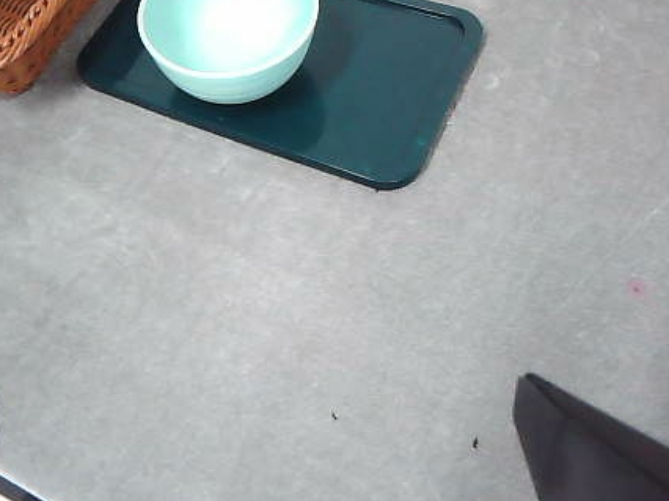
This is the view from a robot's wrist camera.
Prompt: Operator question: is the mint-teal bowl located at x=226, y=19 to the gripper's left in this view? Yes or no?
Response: Yes

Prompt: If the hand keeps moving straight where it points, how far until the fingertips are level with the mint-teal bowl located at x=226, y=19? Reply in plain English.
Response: For the fingertips to be even with the mint-teal bowl located at x=226, y=19, the arm must advance 0.430m.

